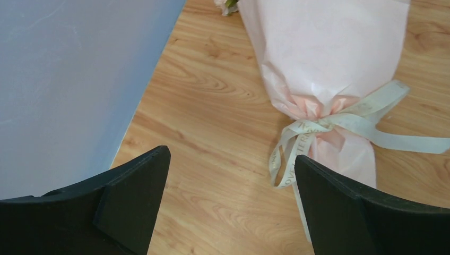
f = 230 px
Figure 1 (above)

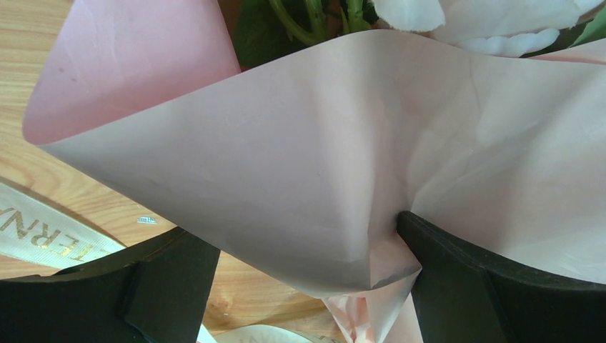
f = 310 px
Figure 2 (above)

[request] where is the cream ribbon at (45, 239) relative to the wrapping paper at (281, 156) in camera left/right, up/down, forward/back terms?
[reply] left 11.4 cm, down 3.6 cm, forward 4.1 cm
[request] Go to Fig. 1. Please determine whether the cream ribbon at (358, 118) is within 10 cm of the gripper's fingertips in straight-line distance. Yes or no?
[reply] no
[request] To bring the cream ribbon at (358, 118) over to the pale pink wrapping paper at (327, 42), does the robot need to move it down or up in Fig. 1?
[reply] up
